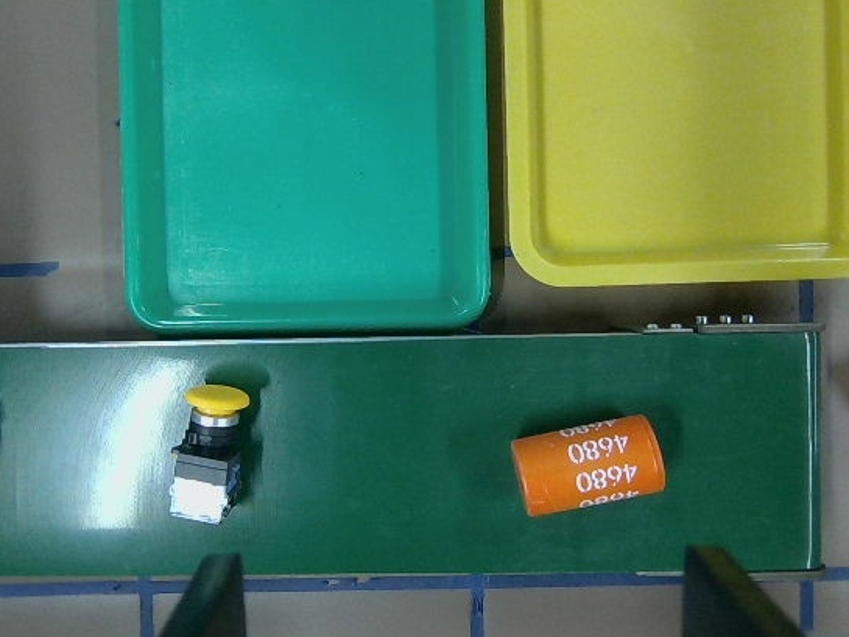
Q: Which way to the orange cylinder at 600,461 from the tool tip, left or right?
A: Looks like right.
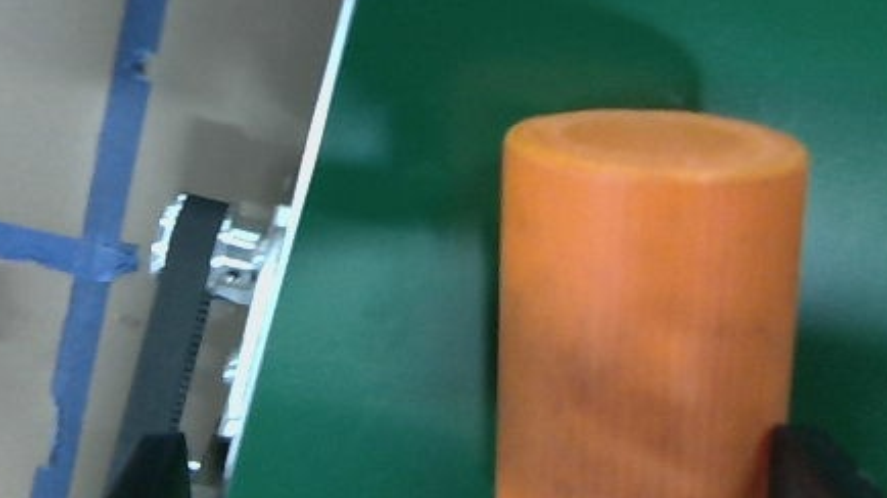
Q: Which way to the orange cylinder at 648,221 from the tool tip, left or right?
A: Looks like right.
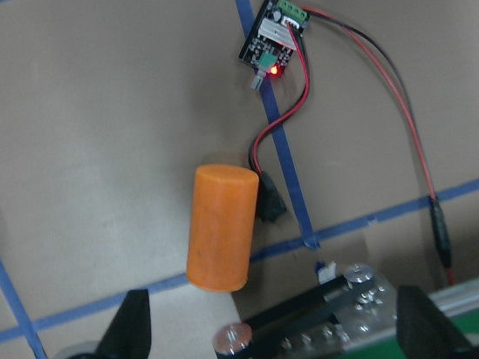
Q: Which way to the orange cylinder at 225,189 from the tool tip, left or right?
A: Looks like left.
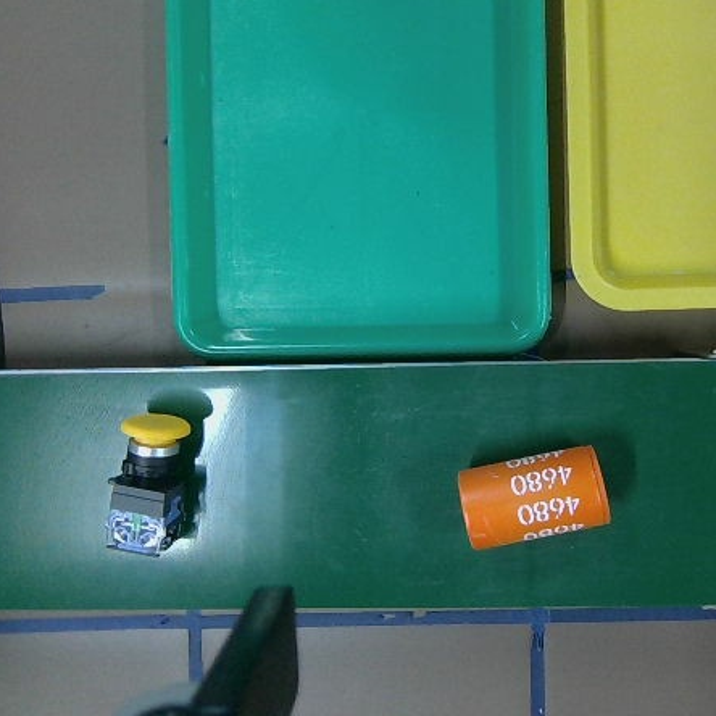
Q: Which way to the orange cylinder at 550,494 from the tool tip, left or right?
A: Looks like right.
